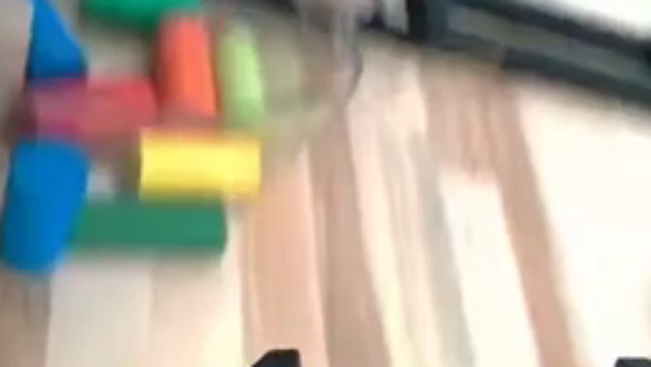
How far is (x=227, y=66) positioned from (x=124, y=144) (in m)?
0.077

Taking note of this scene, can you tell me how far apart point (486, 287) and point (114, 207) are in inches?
8.51

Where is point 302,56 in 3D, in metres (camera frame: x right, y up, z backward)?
(-0.013, 0.079, -0.532)

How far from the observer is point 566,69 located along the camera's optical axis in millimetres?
625

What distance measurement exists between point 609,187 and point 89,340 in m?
0.384

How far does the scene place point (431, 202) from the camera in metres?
0.500

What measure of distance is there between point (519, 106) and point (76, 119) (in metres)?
0.324

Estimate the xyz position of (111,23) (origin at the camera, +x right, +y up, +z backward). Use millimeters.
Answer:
(-116, 87, -471)

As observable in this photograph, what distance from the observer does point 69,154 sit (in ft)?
1.125

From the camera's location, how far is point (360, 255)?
45.3cm

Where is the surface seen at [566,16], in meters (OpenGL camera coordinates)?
(0.195, 0.134, -0.661)

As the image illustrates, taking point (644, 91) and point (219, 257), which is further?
point (644, 91)

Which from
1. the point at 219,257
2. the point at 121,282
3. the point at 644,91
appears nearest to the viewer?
the point at 121,282

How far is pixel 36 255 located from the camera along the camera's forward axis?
1.173 ft

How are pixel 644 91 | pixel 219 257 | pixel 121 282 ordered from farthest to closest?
1. pixel 644 91
2. pixel 219 257
3. pixel 121 282

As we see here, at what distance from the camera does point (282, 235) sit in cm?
43.9

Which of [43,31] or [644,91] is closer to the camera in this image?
[43,31]

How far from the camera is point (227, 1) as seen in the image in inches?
20.78

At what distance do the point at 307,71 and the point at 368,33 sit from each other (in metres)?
0.070

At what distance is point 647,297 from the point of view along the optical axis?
0.527 meters

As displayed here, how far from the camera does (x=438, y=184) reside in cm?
51.1

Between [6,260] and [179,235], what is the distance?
0.078m
